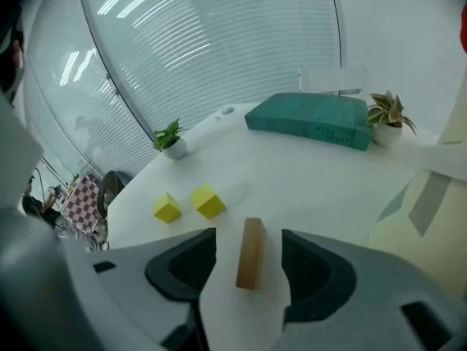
Kindly provide the distance between the small yellow block near <208, 205> and the wooden block near <252, 248>. Tell me briefly. -> Approximately 0.075 m.
Which of the small yellow block near <208, 205> and the wooden block near <252, 248> is the camera farther from? Answer in a sentence. -> The small yellow block is further.
